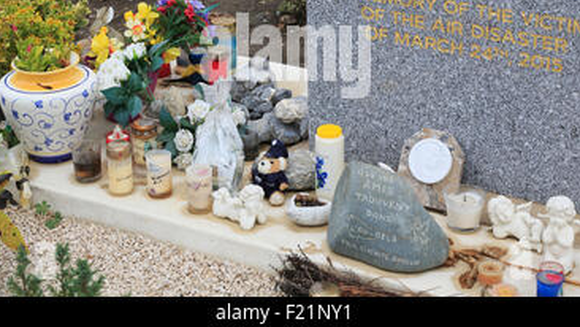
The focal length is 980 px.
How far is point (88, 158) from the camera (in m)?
4.418
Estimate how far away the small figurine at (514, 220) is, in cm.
388.1
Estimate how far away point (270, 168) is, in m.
4.246
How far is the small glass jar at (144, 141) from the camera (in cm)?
453.1
